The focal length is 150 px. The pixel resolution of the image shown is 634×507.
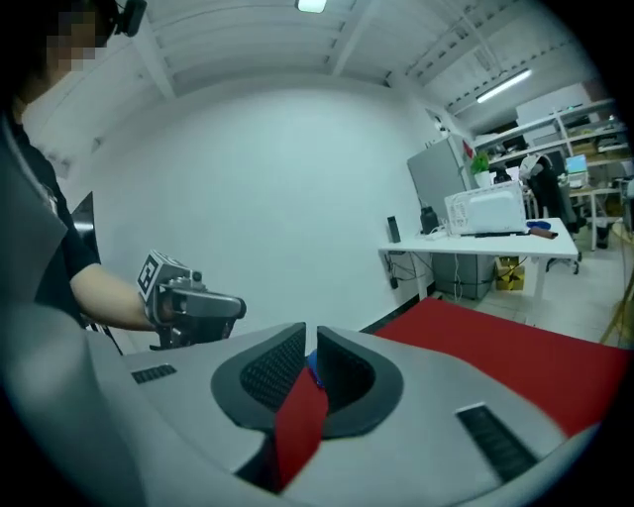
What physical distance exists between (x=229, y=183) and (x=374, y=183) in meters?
1.169

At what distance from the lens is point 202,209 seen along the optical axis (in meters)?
0.892

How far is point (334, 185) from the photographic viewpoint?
1.109 meters

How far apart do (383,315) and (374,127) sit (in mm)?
1848

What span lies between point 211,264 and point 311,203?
0.834 metres

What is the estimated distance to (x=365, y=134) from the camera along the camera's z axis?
1.172m

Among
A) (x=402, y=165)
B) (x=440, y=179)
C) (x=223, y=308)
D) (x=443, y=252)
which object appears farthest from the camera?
(x=402, y=165)

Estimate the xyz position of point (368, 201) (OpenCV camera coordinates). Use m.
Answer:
(0.448, -0.423, 1.181)

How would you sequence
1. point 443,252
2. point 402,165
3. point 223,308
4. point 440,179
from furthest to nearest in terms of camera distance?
1. point 402,165
2. point 440,179
3. point 443,252
4. point 223,308

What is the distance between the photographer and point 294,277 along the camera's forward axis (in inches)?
41.59

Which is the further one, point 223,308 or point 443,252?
point 443,252

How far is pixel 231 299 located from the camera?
0.568 ft

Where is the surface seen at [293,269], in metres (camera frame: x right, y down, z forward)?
(-0.147, 0.127, 1.054)

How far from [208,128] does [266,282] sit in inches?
52.89

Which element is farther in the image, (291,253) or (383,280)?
(383,280)

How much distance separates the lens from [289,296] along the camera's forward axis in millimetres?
1052

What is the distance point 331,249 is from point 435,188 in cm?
115.4

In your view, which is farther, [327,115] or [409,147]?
[409,147]

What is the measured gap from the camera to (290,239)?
104.3cm

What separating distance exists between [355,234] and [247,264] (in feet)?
2.740

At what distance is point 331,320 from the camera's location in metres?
1.133

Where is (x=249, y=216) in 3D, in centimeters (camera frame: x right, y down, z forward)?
(-44.8, -24.6, 97.2)

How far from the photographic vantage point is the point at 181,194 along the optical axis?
845 millimetres
